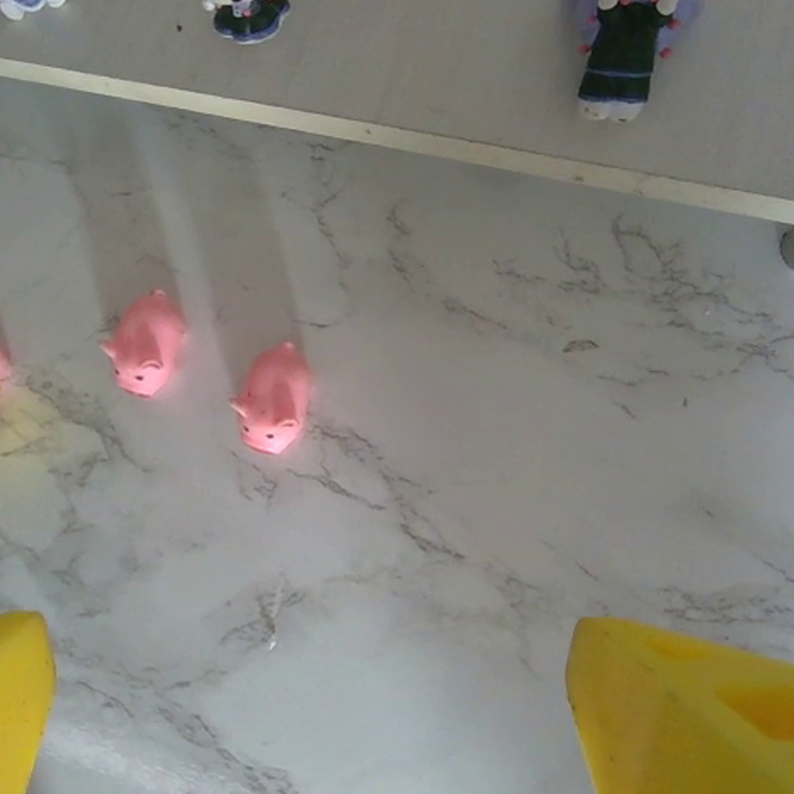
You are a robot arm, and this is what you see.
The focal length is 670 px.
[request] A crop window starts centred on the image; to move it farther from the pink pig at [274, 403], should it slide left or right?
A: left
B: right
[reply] B
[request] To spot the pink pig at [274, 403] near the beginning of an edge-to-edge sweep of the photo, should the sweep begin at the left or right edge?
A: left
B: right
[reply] A
